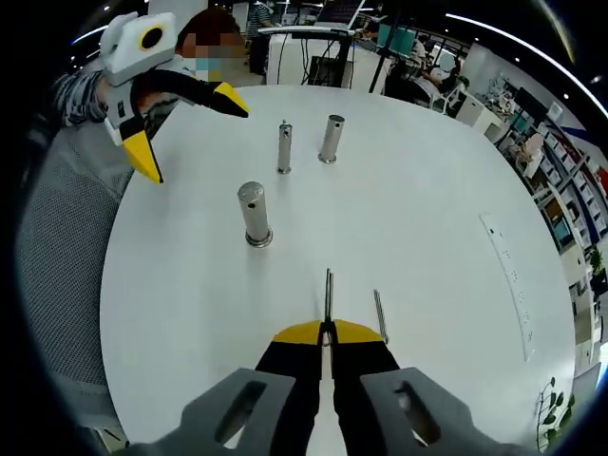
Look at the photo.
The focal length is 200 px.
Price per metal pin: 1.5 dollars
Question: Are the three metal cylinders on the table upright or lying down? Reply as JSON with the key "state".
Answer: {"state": "upright"}

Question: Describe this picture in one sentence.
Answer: A gripper holds a thin metal piece over a table with three metal cylinders standing on it, while a second gripper reaches in from the upper left and an office fills the background.

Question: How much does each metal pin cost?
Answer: 1.5 dollars

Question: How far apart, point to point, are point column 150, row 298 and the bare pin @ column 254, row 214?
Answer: 13.9 centimeters

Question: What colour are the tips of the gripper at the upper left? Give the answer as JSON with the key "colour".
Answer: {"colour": "yellow"}

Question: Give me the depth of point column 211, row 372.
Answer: 12.0 centimeters

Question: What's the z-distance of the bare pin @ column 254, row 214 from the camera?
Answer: 14.7 centimeters

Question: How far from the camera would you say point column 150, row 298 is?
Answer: 13.8 centimeters

